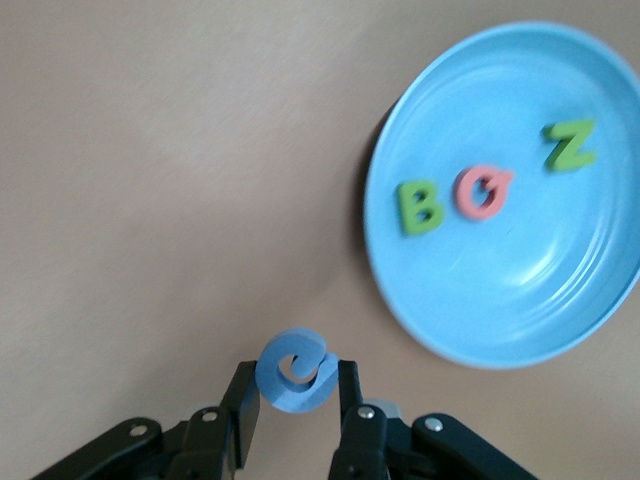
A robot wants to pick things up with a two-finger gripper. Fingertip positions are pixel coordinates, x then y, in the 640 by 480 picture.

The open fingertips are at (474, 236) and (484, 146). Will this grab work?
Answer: Yes

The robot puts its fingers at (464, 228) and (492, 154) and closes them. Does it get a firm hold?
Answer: Yes

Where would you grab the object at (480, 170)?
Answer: [[474, 235], [482, 147]]

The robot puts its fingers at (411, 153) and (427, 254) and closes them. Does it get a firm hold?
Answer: Yes

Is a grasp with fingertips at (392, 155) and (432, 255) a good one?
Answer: No

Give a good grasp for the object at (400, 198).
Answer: [[403, 160], [428, 248]]

